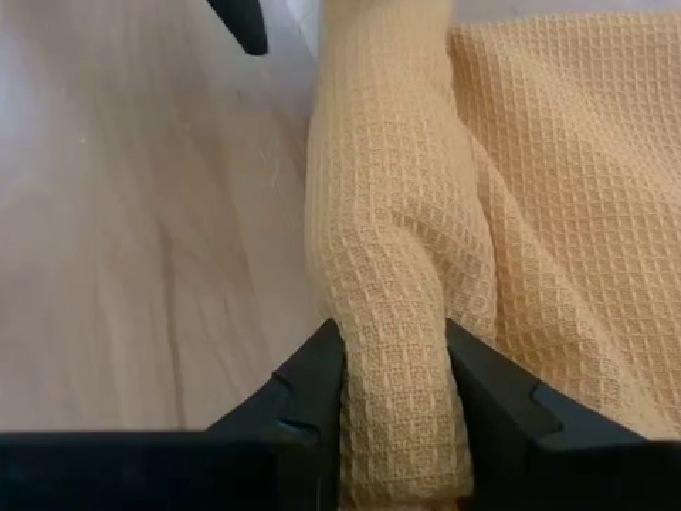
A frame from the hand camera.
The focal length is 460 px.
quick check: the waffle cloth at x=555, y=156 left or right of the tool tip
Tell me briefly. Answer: Right!
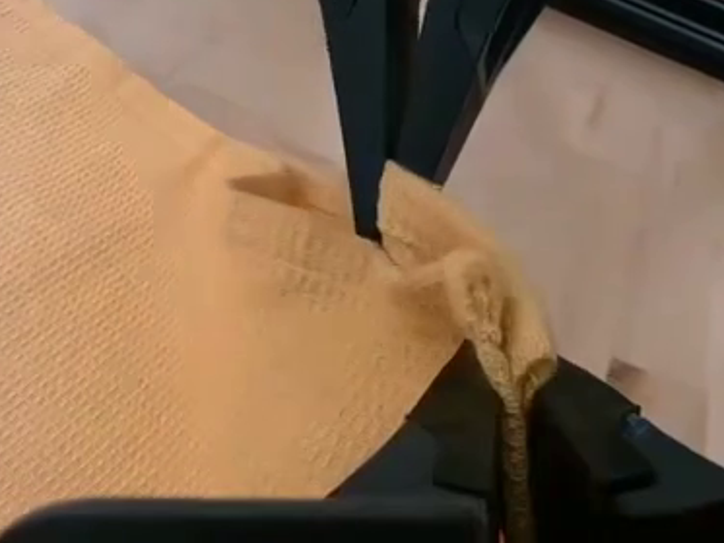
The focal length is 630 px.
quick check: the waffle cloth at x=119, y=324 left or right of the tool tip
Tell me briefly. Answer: Left!
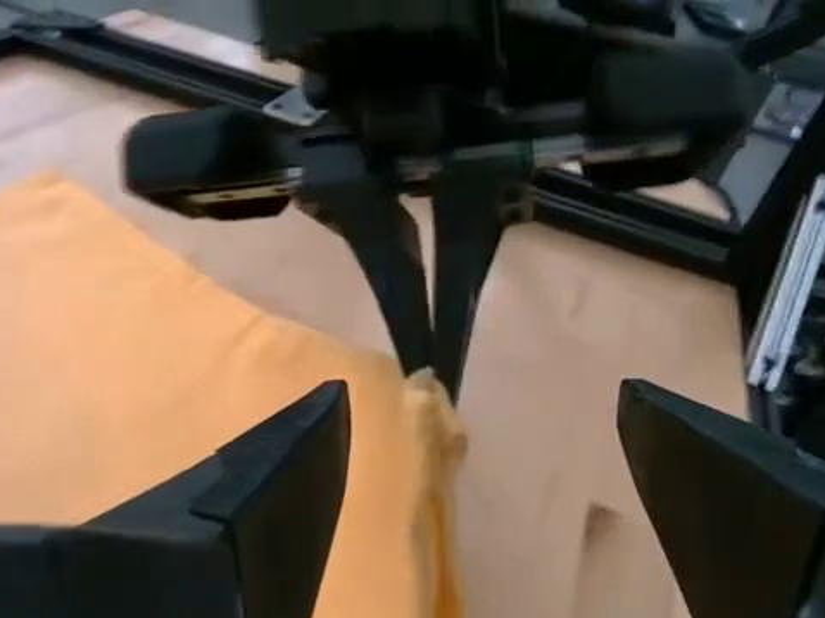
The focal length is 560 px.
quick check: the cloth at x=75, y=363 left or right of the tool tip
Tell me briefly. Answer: Left!
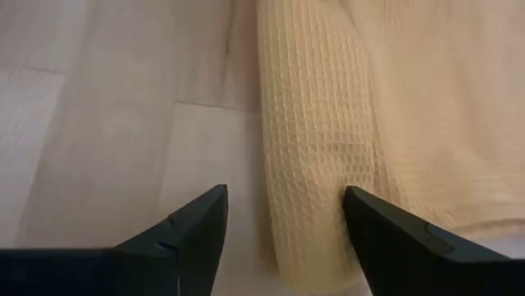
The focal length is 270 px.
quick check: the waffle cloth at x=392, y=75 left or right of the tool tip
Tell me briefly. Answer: Right!
